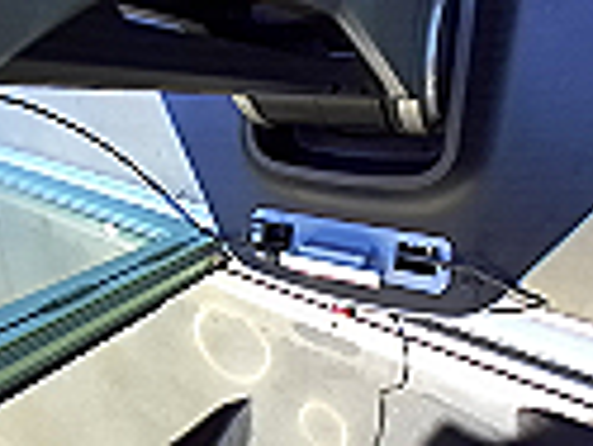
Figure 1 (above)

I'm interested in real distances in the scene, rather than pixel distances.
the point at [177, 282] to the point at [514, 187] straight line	73 centimetres
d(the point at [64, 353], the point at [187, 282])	27 centimetres
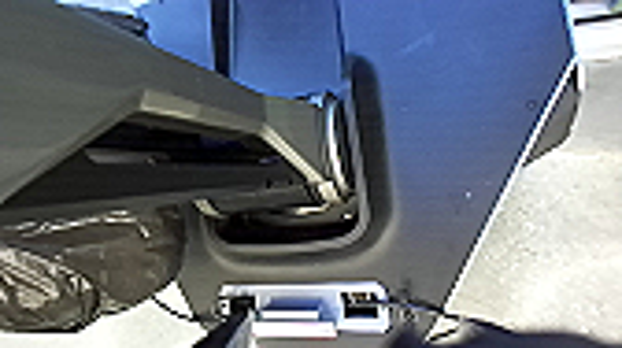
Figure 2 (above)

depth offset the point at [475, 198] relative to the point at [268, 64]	-12 centimetres
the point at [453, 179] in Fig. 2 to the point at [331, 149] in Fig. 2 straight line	14 centimetres
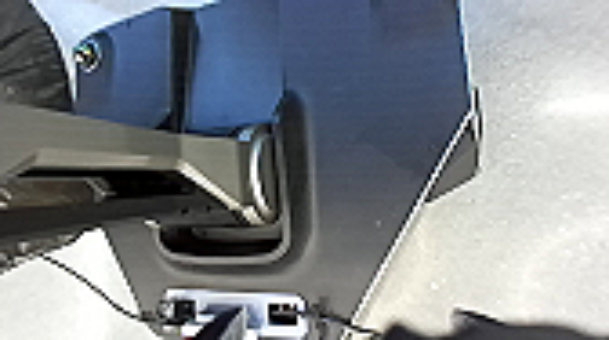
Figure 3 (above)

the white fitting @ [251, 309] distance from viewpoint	42 centimetres
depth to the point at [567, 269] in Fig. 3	56 centimetres
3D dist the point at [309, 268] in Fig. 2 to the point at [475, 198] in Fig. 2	21 centimetres
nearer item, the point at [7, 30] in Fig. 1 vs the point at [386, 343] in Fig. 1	the point at [7, 30] in Fig. 1
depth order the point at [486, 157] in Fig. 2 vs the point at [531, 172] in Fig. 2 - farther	the point at [531, 172] in Fig. 2
